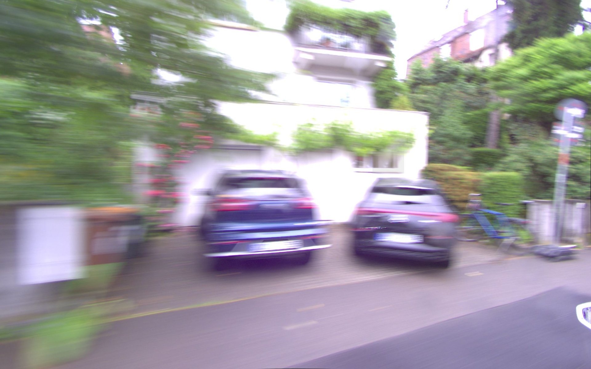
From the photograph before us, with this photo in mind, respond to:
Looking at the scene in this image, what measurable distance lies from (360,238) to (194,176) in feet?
18.1

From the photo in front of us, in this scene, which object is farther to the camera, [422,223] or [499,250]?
[499,250]

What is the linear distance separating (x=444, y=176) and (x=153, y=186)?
7.89 m

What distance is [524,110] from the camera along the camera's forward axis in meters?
9.13

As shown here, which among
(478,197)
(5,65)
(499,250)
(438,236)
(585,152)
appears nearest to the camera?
(5,65)

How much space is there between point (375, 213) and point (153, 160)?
6075 millimetres

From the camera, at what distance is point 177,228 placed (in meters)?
8.28

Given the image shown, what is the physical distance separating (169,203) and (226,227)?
4.76m

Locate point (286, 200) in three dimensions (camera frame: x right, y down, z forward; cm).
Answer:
(-16, 19, 428)

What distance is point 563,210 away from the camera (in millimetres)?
7402

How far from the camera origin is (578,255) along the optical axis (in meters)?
6.16

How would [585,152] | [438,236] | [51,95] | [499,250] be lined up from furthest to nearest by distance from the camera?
[585,152] → [499,250] → [438,236] → [51,95]

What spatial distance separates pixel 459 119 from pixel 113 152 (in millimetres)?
14198

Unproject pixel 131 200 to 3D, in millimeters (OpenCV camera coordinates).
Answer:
(-3703, 303, 6739)

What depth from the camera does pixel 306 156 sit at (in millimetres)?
9206

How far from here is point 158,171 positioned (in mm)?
8066

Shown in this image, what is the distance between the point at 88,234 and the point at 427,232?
452cm

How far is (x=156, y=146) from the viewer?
4096 millimetres

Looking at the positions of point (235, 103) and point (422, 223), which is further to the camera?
point (422, 223)

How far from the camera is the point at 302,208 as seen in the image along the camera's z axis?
4424mm

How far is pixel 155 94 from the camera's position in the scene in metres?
3.07

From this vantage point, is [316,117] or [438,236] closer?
[438,236]

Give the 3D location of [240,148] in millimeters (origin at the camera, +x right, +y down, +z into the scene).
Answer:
(-1651, -1053, 8799)
